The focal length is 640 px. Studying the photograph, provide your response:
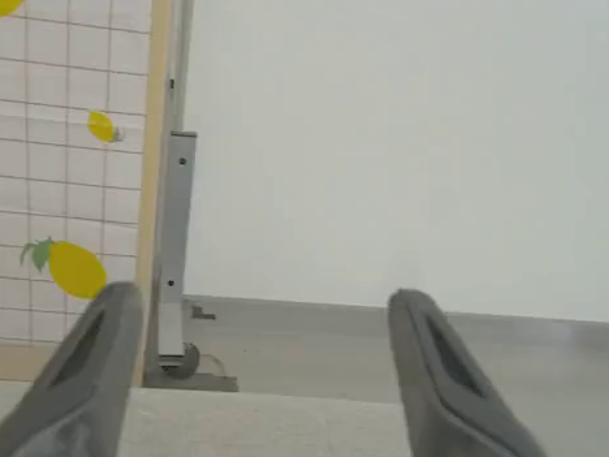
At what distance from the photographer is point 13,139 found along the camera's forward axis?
802 millimetres

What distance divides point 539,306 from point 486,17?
0.549m

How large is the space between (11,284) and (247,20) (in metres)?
0.522

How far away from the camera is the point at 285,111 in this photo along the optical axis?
103.0cm

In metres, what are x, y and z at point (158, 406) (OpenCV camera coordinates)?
(-0.098, 0.120, 0.421)

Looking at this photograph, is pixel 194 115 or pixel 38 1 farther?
pixel 194 115

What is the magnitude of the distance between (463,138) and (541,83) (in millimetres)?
148

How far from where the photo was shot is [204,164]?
1.040 meters

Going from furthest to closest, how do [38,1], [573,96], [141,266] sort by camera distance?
1. [573,96]
2. [141,266]
3. [38,1]

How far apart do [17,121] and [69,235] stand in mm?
167

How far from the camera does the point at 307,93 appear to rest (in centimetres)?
102.4

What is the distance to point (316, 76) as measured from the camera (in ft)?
3.337

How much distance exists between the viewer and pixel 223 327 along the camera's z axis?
3.922 feet

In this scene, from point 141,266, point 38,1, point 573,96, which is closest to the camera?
point 38,1

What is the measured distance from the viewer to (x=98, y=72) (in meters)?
0.790

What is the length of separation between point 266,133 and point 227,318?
0.383 m

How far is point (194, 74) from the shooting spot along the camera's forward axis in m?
0.983

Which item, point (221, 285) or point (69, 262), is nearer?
point (69, 262)

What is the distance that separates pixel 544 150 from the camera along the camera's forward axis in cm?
112.9

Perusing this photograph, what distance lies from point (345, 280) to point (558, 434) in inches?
16.82

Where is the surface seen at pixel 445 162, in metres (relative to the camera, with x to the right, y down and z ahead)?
(0.237, -0.111, 1.108)

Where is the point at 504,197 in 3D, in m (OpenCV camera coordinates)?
(0.345, -0.053, 1.151)

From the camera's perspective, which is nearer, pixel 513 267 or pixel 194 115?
pixel 194 115
